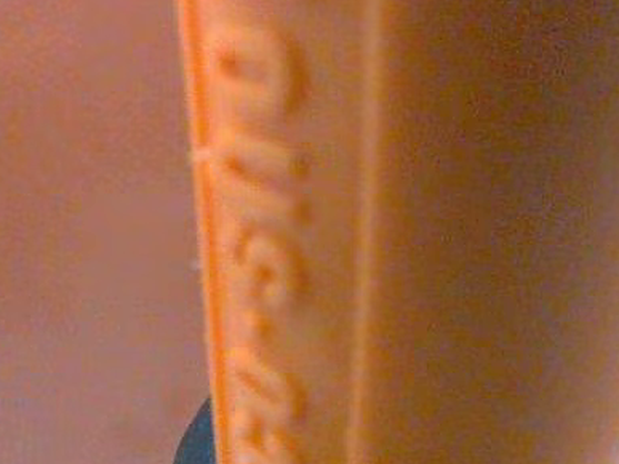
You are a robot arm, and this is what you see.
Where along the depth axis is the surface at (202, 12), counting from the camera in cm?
5.8
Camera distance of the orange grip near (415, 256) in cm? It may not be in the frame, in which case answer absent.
5.6
